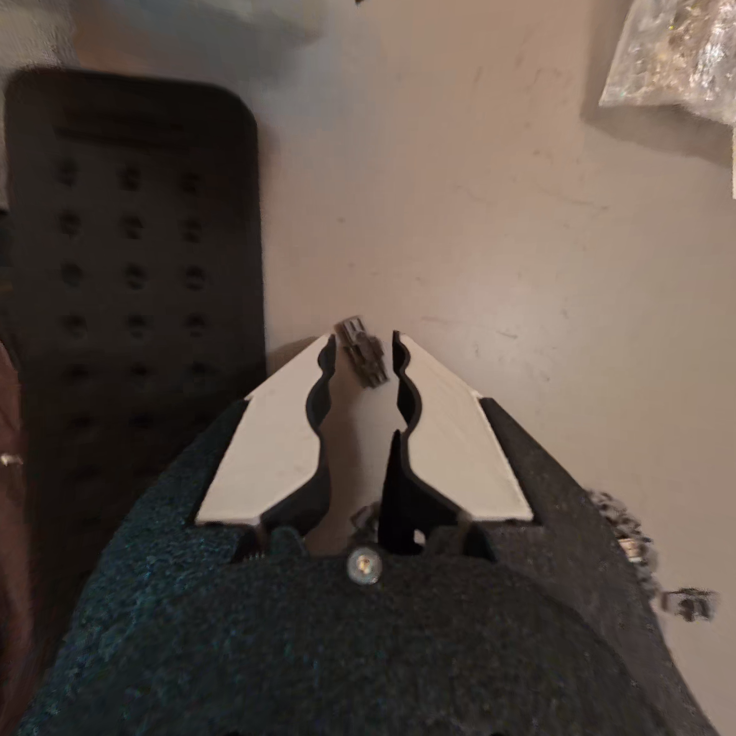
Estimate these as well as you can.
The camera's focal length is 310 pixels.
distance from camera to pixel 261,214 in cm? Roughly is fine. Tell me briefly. In camera coordinates, pixel 261,214 has a depth of 16 centimetres.
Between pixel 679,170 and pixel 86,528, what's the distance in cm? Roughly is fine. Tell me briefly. The distance separating pixel 679,170 and pixel 86,528 is roughly 37 centimetres.
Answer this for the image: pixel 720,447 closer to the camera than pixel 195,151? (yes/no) no
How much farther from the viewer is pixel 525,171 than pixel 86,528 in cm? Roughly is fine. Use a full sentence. Along the depth axis, pixel 525,171 lies beyond pixel 86,528 by 4 centimetres.
